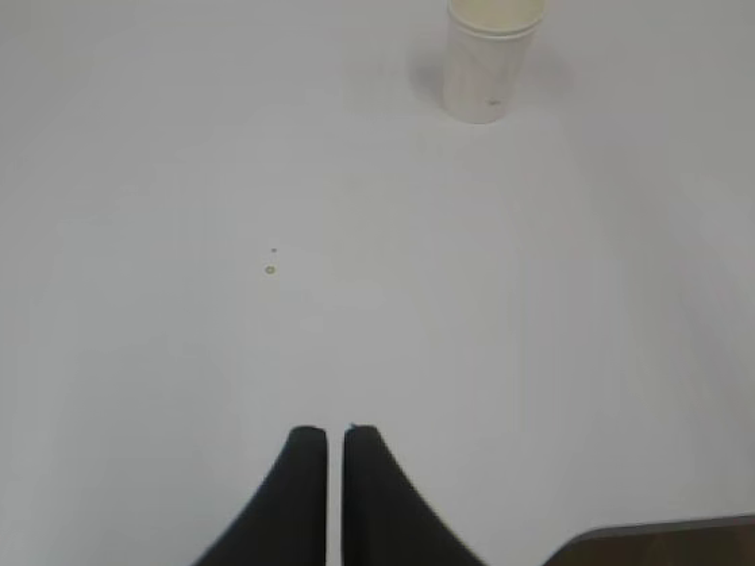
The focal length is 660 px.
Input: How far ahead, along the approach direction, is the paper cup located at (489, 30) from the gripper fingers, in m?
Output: 0.410
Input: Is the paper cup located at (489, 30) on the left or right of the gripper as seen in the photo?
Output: right
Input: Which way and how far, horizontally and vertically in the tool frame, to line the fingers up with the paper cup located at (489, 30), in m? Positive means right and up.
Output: [0.113, 0.083]
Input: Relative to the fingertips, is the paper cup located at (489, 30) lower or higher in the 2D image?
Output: higher
